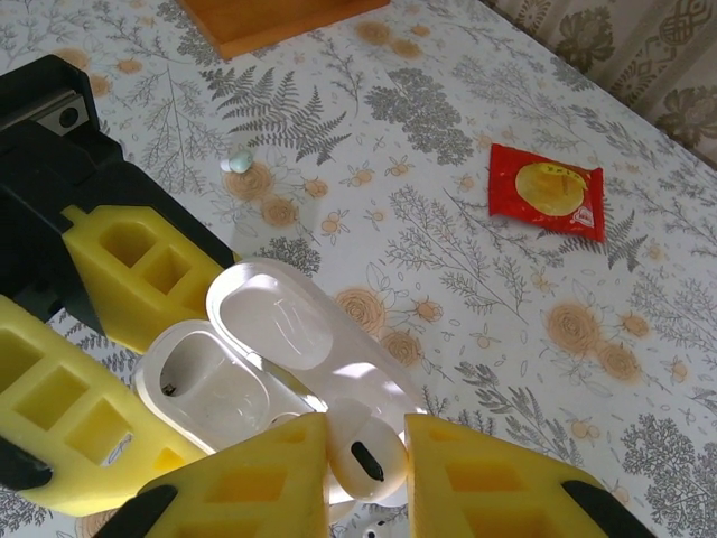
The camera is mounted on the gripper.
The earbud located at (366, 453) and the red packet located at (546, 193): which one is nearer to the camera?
earbud
